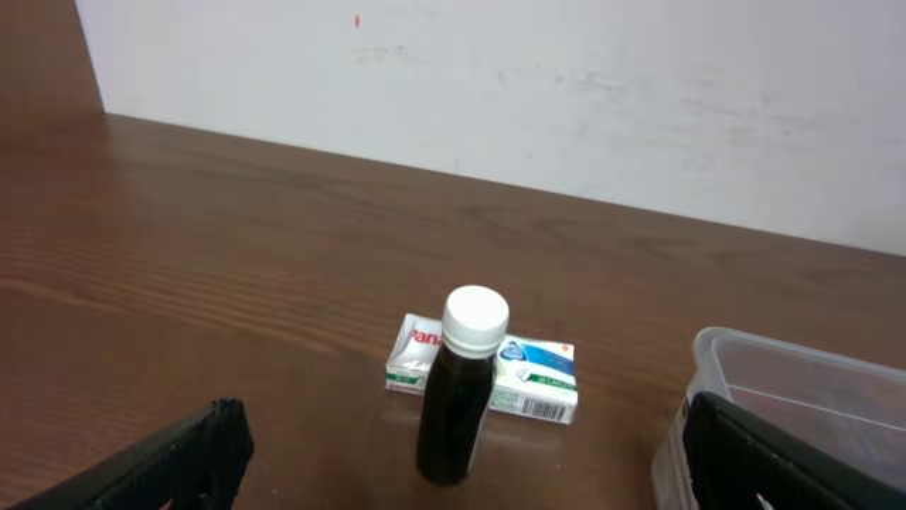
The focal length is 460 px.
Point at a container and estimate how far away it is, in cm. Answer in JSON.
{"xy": [828, 395], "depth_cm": 24.3}
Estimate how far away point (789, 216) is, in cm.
58.9
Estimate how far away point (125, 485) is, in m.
0.062
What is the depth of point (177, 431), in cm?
7.5
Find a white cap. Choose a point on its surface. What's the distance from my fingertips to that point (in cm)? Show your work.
Where the fingertips would meet: pixel (450, 419), depth ≈ 9.5 cm
White cap: pixel (476, 310), depth ≈ 20.9 cm
Ahead = object depth − fingertip depth = 20.9 − 9.5 = 11.4 cm
Right of the fingertips ≈ 1.1 cm
Down from the fingertips ≈ -0.9 cm
Distance = √(ahead² + right² + down²) = √(11.4² + 1.1² + (-0.9)²) = 11.5 cm
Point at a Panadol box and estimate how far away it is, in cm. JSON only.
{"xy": [535, 390], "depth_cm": 28.1}
